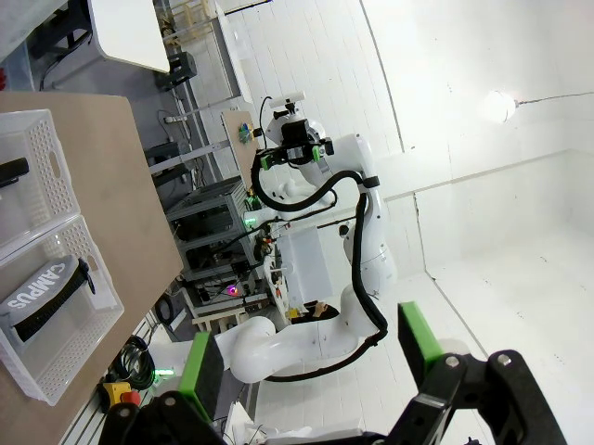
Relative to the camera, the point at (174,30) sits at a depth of 3.126 m.
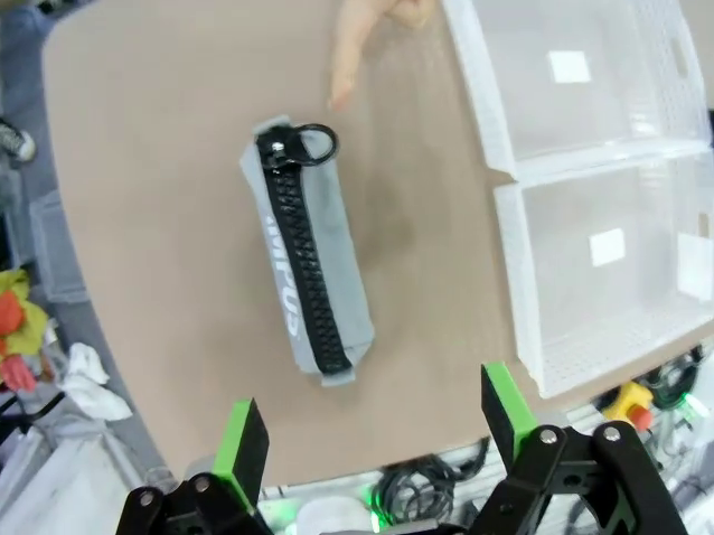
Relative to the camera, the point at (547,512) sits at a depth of 0.669 m.
